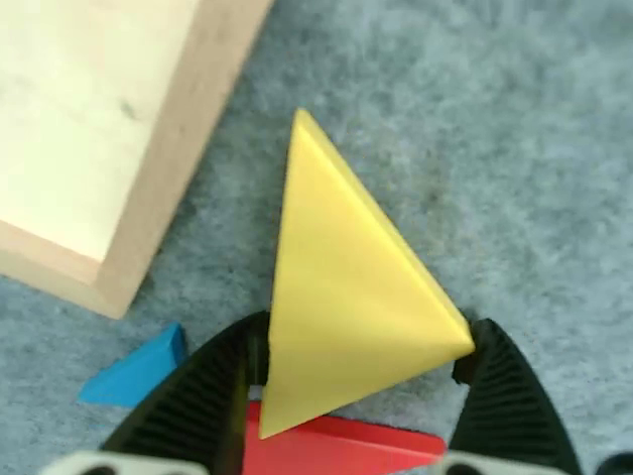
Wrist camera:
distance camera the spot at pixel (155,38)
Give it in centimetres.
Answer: Approximately 8.1 centimetres.
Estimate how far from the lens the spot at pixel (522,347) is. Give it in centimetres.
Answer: Approximately 12.4 centimetres.
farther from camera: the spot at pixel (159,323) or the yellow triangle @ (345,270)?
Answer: The spot at pixel (159,323).
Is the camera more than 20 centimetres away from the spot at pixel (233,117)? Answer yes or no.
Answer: No.
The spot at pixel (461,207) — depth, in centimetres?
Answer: Approximately 9.8 centimetres.
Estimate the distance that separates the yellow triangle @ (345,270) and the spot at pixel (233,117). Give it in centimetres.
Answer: Approximately 3.8 centimetres.
